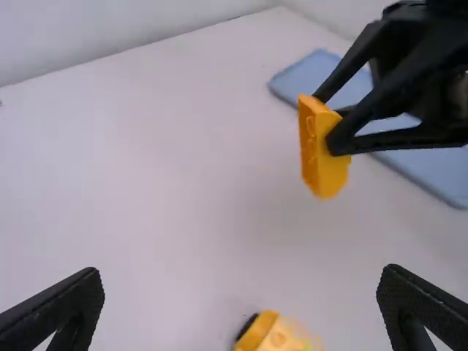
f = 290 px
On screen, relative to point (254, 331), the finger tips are higher.
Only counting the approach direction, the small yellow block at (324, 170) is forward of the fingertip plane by 3.2 inches.
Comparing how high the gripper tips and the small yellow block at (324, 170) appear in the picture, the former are lower.
